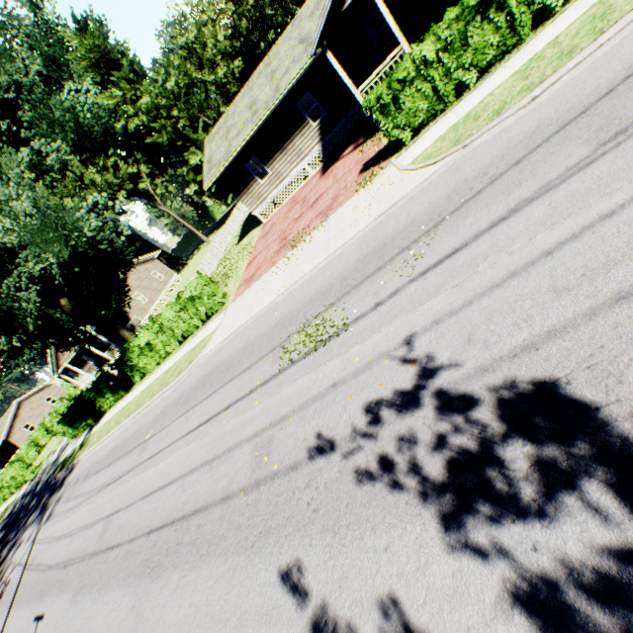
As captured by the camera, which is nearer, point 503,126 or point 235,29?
point 503,126

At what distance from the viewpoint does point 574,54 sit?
7.06 metres

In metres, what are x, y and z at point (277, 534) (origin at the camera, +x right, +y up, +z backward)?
(-0.63, -3.49, -5.07)

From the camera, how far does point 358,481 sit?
15.0ft

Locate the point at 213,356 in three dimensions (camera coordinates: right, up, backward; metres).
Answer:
(-4.28, -1.66, -13.10)

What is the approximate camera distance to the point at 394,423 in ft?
15.5

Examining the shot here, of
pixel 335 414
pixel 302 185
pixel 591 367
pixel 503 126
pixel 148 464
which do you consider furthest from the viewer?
pixel 302 185

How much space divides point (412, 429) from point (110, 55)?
51176mm

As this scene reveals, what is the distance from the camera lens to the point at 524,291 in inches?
177

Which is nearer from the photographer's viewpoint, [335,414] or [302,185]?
[335,414]

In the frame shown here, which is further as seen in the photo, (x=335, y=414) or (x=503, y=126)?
(x=503, y=126)

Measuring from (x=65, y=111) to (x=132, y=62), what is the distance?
31.9 ft

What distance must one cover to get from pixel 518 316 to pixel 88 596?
12.2 metres

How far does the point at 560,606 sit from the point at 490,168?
730 centimetres

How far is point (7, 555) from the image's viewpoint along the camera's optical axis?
18.8 m

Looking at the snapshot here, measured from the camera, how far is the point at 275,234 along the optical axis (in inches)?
732

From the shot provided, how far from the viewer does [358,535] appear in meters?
4.10

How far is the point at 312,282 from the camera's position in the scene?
10258 mm

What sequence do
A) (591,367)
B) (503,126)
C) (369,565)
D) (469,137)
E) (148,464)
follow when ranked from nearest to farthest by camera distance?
(591,367) → (369,565) → (503,126) → (469,137) → (148,464)

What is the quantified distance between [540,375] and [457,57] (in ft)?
35.4

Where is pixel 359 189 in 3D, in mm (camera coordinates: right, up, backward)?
(1692, 4998, -12445)

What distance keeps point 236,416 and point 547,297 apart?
7.35 m

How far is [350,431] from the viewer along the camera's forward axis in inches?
207
